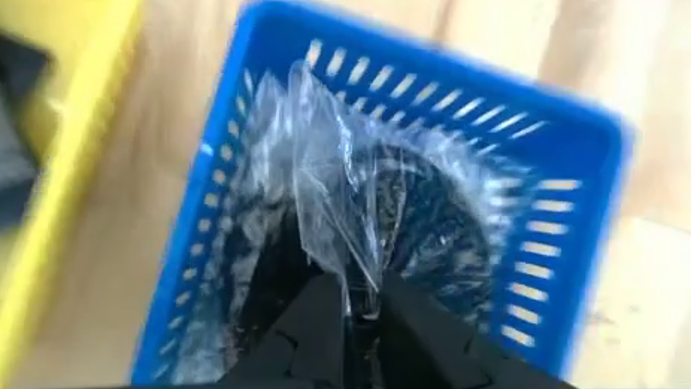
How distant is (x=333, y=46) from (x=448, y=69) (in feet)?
0.10

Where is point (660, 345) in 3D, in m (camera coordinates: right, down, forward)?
(0.132, 0.063, 0.209)

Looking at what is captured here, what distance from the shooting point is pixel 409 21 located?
0.598 feet

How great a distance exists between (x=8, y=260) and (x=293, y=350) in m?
0.13

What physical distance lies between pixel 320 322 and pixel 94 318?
0.384ft

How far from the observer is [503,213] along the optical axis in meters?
0.14

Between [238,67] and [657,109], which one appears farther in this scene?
[657,109]

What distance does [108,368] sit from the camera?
0.525 ft

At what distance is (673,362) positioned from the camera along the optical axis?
0.691 ft

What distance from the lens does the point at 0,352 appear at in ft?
0.36

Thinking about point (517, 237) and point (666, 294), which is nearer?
point (517, 237)

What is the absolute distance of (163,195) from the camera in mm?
164

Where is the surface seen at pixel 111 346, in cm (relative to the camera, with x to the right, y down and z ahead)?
(-8.1, 5.3, 16.0)

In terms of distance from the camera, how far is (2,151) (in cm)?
12.8

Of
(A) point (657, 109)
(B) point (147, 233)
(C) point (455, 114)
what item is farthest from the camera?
(A) point (657, 109)

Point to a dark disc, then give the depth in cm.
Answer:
(430, 221), 12.3 cm

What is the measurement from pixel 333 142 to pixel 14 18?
0.12 meters

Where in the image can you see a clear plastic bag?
(333, 213)

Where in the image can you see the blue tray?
[587,139]

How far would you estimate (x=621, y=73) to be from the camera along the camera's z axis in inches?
7.98
